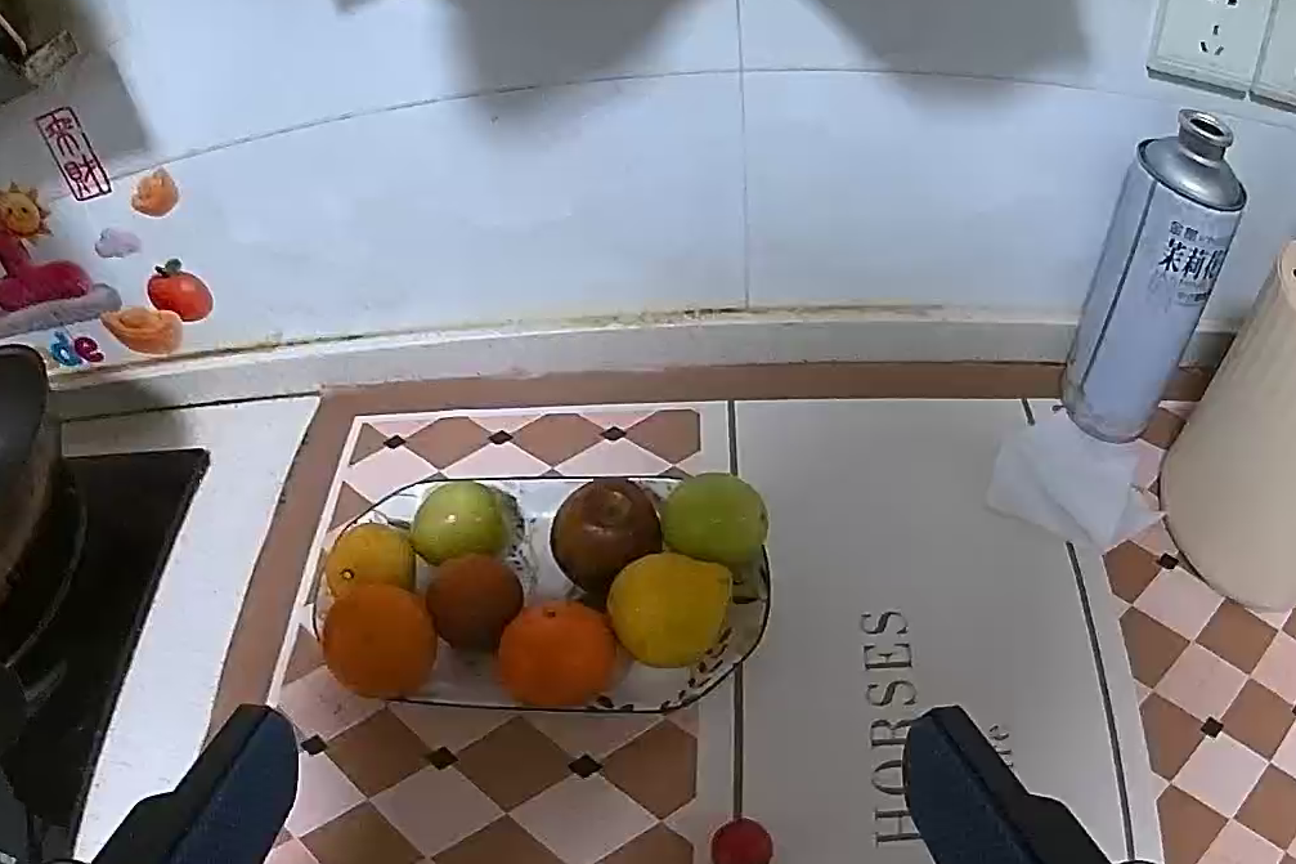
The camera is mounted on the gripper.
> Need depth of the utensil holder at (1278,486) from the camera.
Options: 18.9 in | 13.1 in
13.1 in
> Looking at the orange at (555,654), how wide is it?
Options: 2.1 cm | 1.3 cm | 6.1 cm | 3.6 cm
6.1 cm
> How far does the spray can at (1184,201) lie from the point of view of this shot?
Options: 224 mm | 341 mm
341 mm
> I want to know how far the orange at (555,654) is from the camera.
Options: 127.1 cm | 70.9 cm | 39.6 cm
39.6 cm
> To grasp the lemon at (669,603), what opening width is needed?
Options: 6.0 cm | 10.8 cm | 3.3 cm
6.0 cm
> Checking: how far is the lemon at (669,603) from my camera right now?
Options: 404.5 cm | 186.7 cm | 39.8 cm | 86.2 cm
39.8 cm
